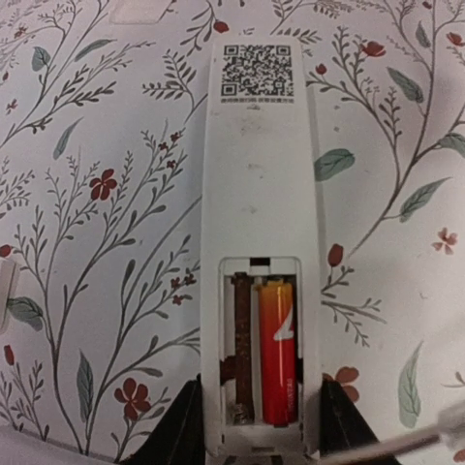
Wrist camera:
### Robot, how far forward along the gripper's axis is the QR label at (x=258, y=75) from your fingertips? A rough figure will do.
Still 6 cm.

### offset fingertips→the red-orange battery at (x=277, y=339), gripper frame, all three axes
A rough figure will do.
Should be 0 cm to the right, 2 cm up and 1 cm forward.

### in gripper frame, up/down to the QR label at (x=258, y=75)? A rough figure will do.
A correction of 9 cm up.

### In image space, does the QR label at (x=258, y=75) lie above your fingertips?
Yes.

